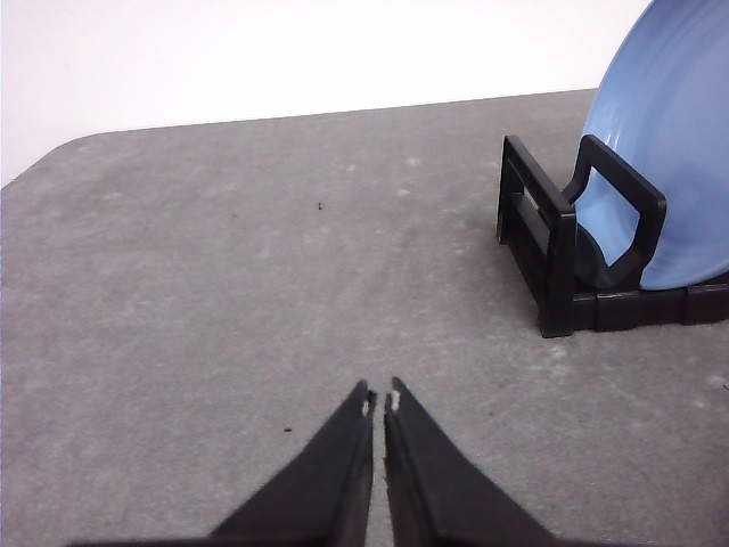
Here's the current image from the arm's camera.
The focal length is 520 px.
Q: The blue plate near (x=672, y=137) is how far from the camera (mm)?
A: 335 mm
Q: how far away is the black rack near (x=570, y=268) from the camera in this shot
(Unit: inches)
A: 11.0 in
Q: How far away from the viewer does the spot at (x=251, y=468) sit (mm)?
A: 243 mm
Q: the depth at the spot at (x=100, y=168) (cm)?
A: 59.3 cm
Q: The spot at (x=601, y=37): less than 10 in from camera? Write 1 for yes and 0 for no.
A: 0
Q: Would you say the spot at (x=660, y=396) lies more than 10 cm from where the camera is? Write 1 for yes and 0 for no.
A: 1
